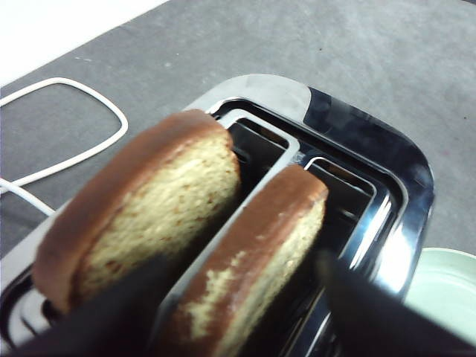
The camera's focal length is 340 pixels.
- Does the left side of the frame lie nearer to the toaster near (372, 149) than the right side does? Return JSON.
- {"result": "no"}
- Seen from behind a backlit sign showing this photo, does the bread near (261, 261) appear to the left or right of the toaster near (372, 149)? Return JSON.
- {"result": "right"}
